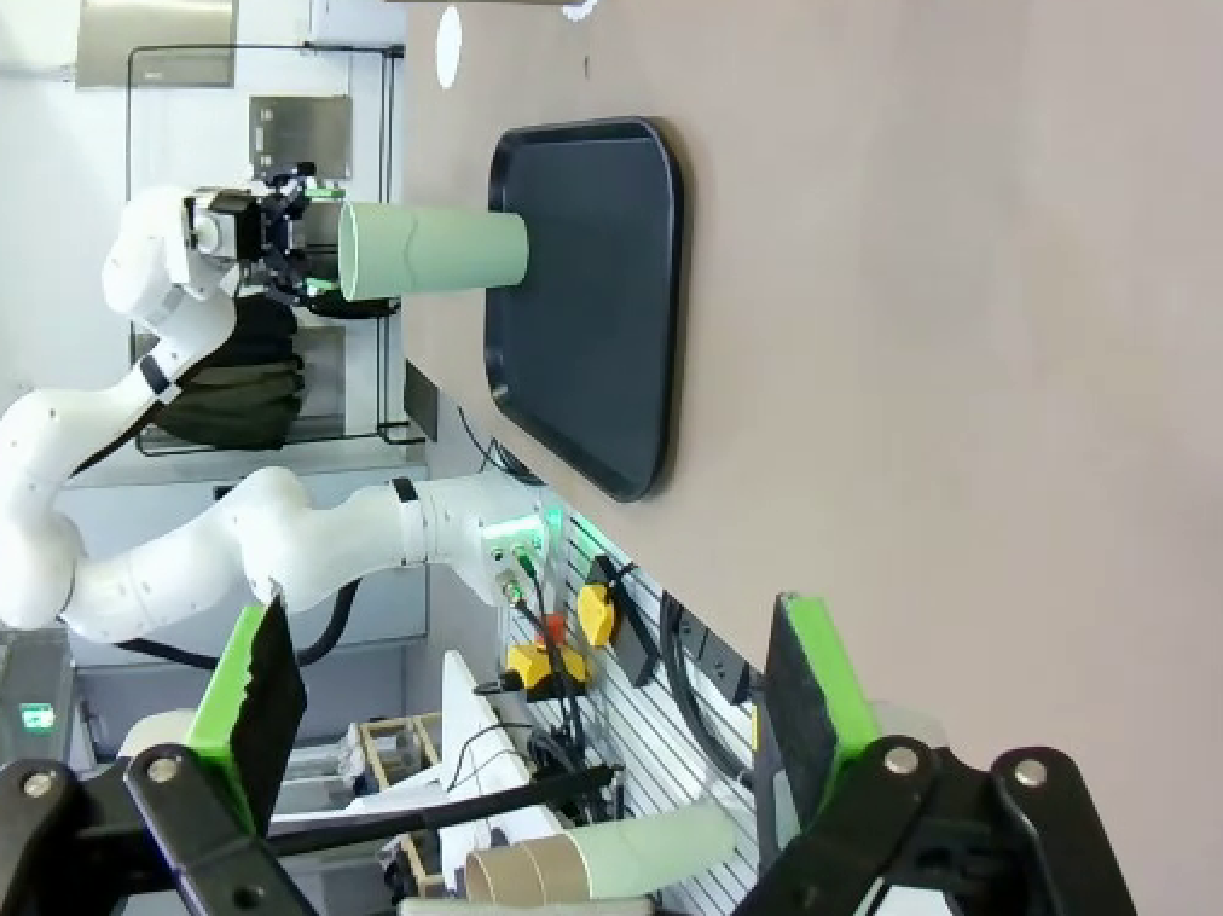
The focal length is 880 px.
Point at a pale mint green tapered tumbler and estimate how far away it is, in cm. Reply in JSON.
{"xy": [395, 247], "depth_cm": 71.5}
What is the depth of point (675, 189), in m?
0.522
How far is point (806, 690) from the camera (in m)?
0.115
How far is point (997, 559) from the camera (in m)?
0.316
